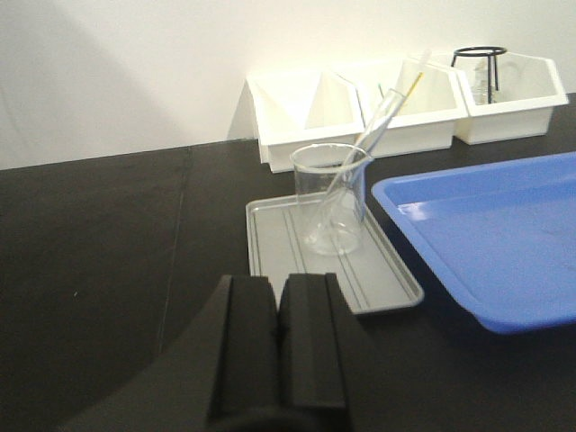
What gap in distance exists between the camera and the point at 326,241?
447mm

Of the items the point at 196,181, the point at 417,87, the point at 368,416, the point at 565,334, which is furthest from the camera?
the point at 417,87

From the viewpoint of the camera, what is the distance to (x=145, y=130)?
84.0cm

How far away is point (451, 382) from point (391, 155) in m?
0.440

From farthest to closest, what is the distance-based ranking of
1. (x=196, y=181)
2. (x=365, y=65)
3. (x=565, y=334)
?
1. (x=365, y=65)
2. (x=196, y=181)
3. (x=565, y=334)

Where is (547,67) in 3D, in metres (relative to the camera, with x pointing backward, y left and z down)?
(-0.693, -0.421, -0.201)

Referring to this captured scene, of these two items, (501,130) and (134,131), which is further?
(134,131)

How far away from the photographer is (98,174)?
75.5cm

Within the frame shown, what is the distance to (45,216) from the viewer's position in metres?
0.620

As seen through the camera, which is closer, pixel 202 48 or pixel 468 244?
pixel 468 244

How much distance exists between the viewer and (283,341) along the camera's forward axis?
9.8cm

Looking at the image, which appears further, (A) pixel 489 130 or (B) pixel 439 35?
(B) pixel 439 35

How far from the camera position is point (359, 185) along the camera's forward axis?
1.410 feet

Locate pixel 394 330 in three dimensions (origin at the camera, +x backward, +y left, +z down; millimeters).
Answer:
(-350, -93, 106)

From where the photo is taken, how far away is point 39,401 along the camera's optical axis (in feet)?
1.061

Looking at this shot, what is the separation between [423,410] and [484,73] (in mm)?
608

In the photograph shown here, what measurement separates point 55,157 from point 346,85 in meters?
0.557

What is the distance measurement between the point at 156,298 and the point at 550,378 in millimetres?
324

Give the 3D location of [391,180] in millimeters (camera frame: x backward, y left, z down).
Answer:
(-536, -138, -19)

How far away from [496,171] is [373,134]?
8.09 inches

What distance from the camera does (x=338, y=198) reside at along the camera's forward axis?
1.390 feet

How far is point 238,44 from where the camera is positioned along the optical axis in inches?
31.46

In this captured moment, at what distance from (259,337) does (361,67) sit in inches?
31.50
